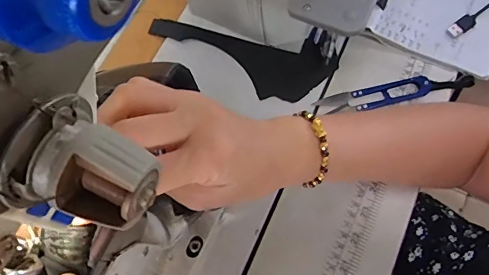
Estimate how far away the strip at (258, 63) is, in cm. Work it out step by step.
Edge pixels: (148, 32), (324, 44)
Real size ~ 19.0 cm
Apparent size = sqrt((324 - 148)**2 + (44 - 32)**2) = 176 px
Focal length ~ 430 px
Distance = focal length * real size / apparent size = 430 * 19.0 / 176 = 46.4 cm
